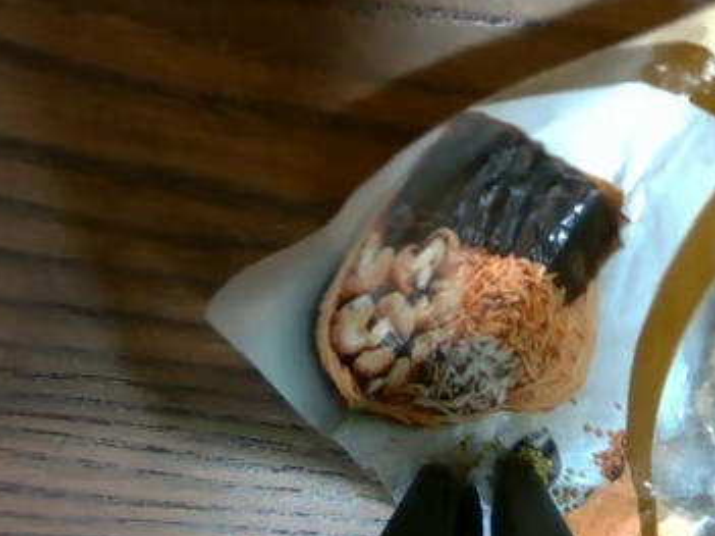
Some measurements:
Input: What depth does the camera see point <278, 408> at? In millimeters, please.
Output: 87 millimeters.
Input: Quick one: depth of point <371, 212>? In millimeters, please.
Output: 72 millimeters.
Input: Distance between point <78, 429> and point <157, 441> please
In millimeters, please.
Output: 9 millimeters.
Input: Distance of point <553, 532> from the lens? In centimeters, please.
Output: 6.8 centimeters.
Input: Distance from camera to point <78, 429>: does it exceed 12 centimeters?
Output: No.
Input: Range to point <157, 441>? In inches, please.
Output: 3.5 inches.
